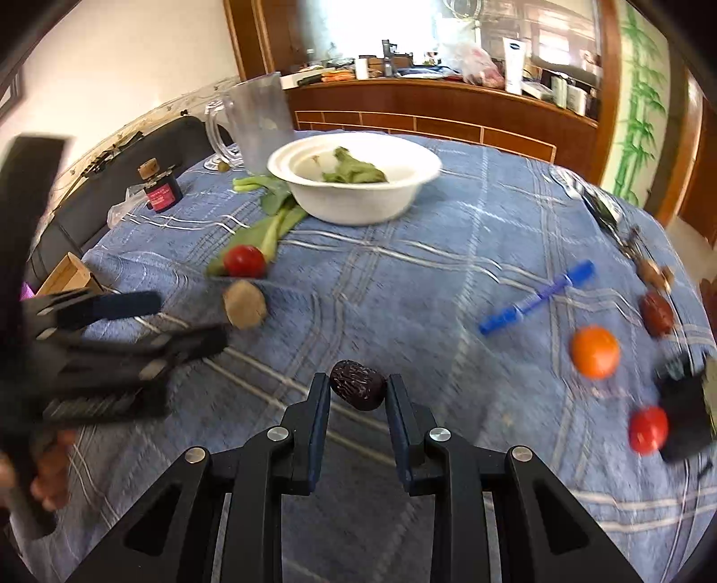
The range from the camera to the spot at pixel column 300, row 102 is 33 inches.
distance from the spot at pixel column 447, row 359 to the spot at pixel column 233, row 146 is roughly 24 inches
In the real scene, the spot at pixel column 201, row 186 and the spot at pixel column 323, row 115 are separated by 27 inches, point to point.
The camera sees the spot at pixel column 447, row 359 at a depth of 5 inches.
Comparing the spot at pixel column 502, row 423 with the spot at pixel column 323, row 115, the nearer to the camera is the spot at pixel column 502, row 423.
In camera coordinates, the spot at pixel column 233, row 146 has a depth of 19 inches.
